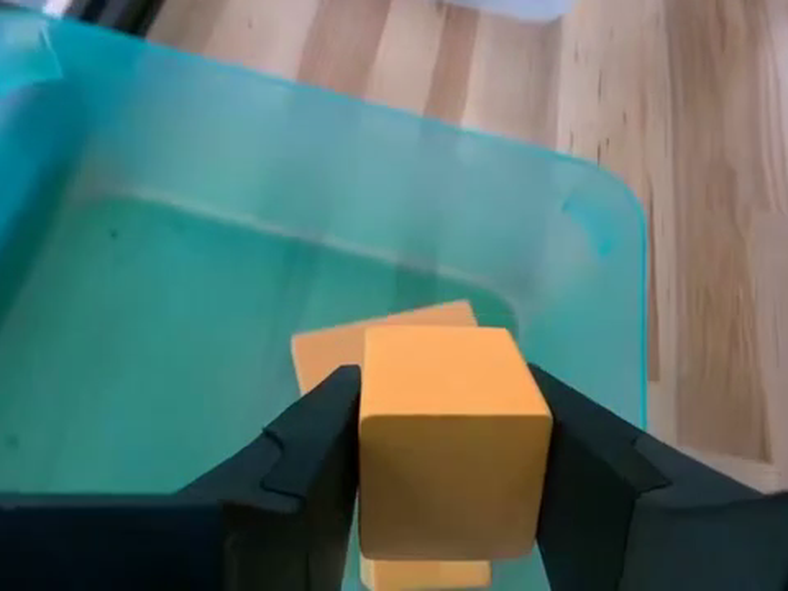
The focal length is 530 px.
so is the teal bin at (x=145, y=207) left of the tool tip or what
yes

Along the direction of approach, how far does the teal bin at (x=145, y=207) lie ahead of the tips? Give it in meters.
about 0.092 m

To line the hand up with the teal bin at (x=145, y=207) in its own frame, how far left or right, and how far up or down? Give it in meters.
left by 0.098 m, up by 0.022 m

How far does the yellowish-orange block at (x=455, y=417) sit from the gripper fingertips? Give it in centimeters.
about 3.0 cm

